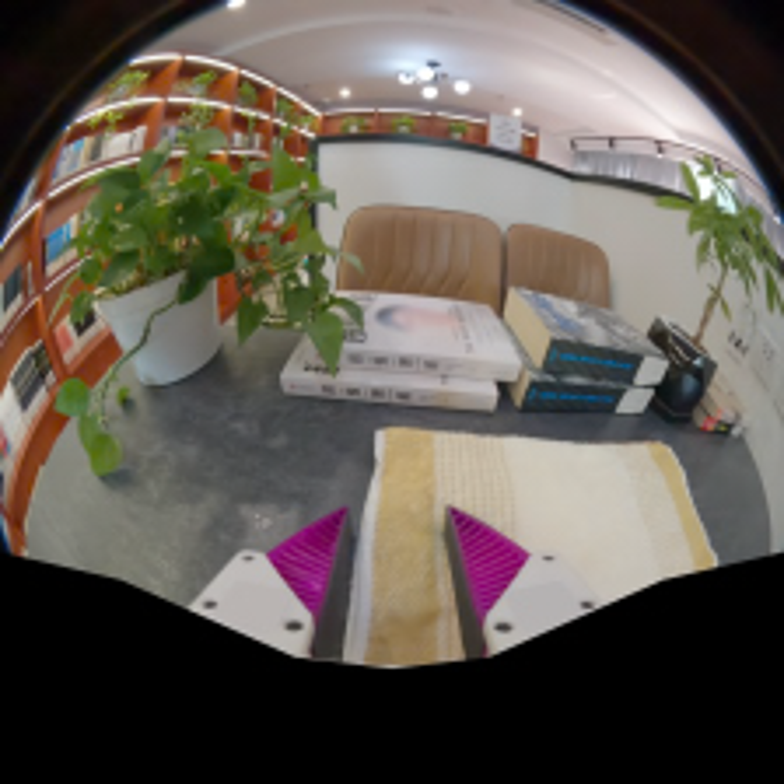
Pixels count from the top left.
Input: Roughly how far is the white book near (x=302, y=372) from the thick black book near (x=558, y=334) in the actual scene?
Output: ~25.1 cm
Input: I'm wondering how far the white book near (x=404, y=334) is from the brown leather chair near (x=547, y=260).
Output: ~72.9 cm
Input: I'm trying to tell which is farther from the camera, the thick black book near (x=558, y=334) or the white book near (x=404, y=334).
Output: the white book
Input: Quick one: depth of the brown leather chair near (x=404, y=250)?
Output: ~71.1 cm
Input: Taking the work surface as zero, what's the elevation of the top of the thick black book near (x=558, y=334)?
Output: ~8.6 cm
